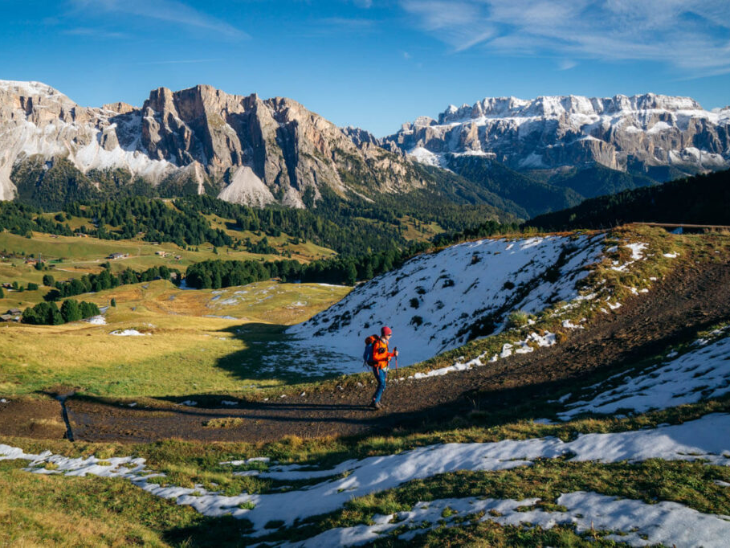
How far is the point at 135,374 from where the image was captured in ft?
110

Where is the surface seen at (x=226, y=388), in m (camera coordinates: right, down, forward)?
(-10.77, 8.92, 30.60)

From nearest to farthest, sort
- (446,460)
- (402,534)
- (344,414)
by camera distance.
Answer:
(402,534), (446,460), (344,414)

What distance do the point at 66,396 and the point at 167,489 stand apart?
19.5m

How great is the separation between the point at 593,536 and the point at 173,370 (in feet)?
119

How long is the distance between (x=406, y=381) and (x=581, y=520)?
15.9 metres

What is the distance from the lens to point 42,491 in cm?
1111

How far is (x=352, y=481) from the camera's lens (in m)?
10.9

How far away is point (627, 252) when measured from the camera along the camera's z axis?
31.8m

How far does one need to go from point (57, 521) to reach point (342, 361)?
3264cm

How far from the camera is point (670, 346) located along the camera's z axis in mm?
18349

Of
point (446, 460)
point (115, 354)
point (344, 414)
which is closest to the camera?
point (446, 460)

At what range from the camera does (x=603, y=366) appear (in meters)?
19.6

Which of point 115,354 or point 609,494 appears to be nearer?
point 609,494

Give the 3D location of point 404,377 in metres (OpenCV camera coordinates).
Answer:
(2.25, 6.02, 23.27)

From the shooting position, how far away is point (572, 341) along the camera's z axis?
932 inches

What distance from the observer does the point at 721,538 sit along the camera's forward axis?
6.07 metres

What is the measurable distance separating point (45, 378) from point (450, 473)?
111ft

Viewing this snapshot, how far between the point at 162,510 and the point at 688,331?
2317cm

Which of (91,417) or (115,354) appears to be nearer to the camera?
(91,417)

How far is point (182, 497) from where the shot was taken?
11.5 meters

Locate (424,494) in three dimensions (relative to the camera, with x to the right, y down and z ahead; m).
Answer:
(1.34, 5.03, 9.14)

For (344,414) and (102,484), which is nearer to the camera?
(102,484)
